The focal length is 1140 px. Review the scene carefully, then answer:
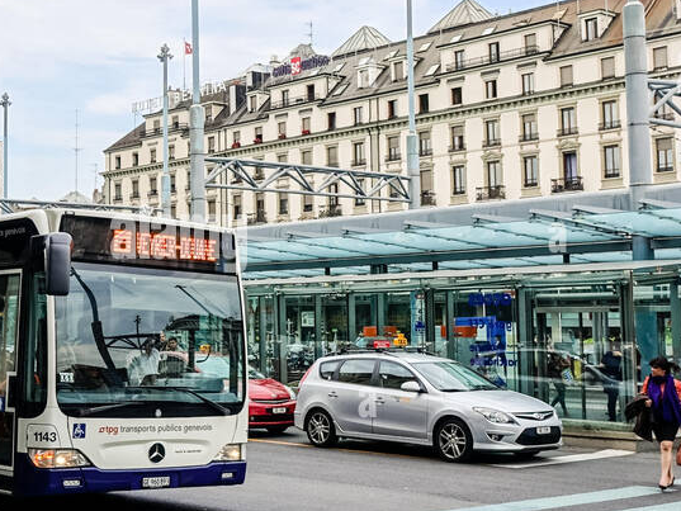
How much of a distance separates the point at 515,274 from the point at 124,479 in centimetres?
1328

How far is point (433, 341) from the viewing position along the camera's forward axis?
2427 cm

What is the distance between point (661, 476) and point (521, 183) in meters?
56.5

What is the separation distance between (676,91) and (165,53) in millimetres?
28311

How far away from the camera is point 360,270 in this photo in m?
33.5

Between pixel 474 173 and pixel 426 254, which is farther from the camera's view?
pixel 474 173

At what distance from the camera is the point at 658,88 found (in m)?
22.8

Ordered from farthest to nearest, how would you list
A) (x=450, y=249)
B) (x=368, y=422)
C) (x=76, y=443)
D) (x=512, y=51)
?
(x=512, y=51)
(x=450, y=249)
(x=368, y=422)
(x=76, y=443)

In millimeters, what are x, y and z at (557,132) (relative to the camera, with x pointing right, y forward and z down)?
(12382, 69196, -7097)

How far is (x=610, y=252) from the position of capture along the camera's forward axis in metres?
31.8

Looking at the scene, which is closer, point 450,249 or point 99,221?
point 99,221

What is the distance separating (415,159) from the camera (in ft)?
119

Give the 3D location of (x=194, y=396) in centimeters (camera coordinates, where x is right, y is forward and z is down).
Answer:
(-143, 1111, 138)

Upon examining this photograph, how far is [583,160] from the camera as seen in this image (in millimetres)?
68180

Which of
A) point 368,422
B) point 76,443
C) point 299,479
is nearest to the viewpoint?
point 76,443

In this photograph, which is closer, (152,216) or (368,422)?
(152,216)

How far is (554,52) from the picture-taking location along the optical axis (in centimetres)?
6902

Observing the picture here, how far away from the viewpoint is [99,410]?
10.4m

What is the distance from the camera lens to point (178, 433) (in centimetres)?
1090

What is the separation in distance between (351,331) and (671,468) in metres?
11.8

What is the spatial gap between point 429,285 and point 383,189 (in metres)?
41.2

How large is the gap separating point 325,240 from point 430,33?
52885 millimetres

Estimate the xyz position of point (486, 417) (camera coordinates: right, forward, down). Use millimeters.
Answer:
(2086, 17015, 2373)
